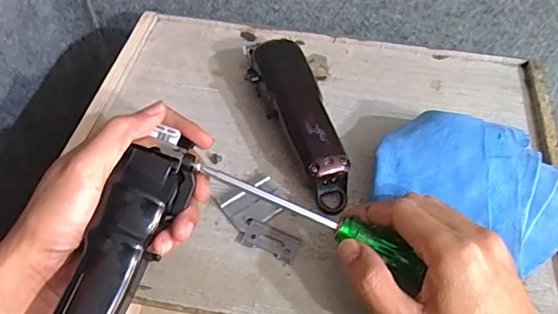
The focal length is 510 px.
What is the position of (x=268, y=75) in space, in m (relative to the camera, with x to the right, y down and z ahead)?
(-0.009, -0.069, 0.428)

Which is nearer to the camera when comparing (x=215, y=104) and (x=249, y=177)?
(x=249, y=177)

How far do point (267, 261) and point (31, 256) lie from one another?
153mm

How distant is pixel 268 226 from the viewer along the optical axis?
0.378 metres

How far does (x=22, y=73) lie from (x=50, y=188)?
32.2cm

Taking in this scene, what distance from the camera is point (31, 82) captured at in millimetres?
589

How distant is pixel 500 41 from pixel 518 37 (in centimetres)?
1.8

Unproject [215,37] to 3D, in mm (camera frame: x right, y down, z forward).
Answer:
(-64, -121, 515)

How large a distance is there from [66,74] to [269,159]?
366mm

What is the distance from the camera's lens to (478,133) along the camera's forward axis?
1.210ft

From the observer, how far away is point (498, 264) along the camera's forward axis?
28.7 centimetres

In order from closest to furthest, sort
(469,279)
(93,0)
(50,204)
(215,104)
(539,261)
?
(469,279), (50,204), (539,261), (215,104), (93,0)

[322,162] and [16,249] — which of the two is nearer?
[16,249]

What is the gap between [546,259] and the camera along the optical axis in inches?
14.18

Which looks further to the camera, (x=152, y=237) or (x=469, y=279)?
(x=152, y=237)

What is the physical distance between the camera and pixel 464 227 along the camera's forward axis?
0.303 m

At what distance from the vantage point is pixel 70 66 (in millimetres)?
656

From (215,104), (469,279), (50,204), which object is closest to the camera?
(469,279)

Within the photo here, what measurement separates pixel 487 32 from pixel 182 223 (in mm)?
382

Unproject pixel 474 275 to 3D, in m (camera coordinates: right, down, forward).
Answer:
(0.106, 0.064, 0.276)

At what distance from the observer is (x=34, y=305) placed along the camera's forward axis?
32.0 cm

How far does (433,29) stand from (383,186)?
9.31 inches

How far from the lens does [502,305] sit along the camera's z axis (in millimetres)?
277
